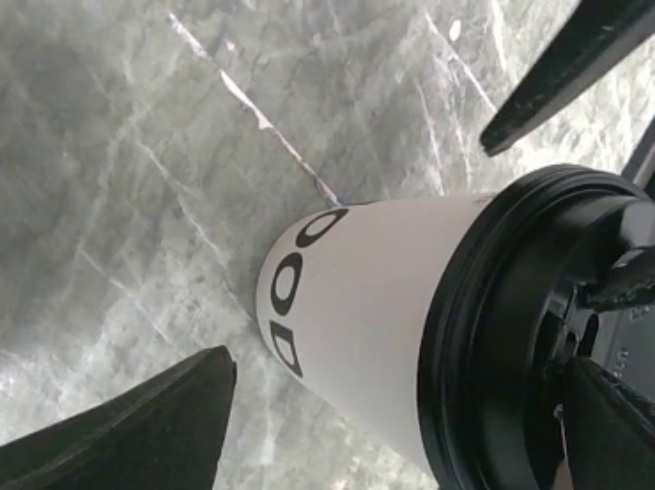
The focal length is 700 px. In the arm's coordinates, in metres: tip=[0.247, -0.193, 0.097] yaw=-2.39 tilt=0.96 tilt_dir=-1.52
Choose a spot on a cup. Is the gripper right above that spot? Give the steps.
Cup: pixel (370, 328)
Where the gripper would land: (393, 369)
Gap right in the picture ~ 0.008 m (measured in the arm's xy plane; from this camera angle, the point appears left of the landing spot)
Gap up in the picture ~ 0.005 m
Picture right, in the arm's axes = (cos(yaw), sin(yaw)) = (cos(-2.39), sin(-2.39)) = (-0.731, -0.683)
Picture up, in the arm's axes = (-sin(yaw), cos(yaw)) = (0.683, -0.731)
Move = gap right * picture right + gap up * picture up = 0.008 * (-0.731, -0.683) + 0.005 * (0.683, -0.731) = (-0.002, -0.009) m
Goal = tip + move = (0.247, -0.193) + (-0.002, -0.009) = (0.245, -0.202) m
Length of the move = sqrt((-0.002)**2 + (-0.009)**2) = 0.009 m
Lined up (within 0.02 m)? 0.009 < 0.02, so yes
